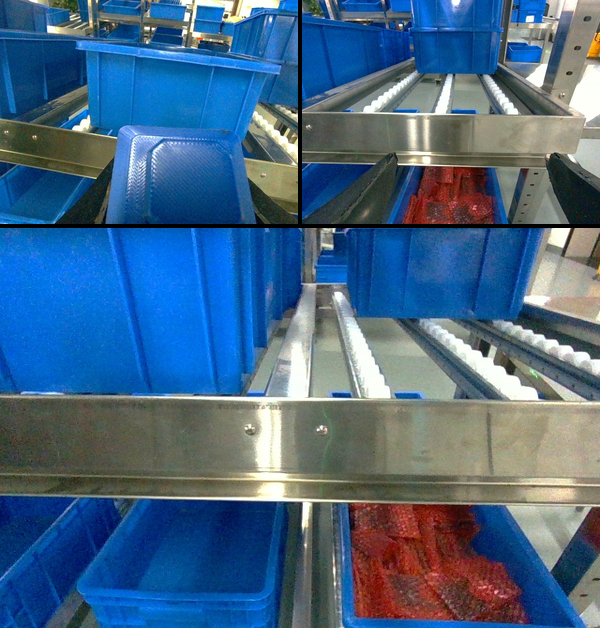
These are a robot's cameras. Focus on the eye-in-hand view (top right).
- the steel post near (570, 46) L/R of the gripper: Right.
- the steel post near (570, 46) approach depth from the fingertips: 28.7 cm.
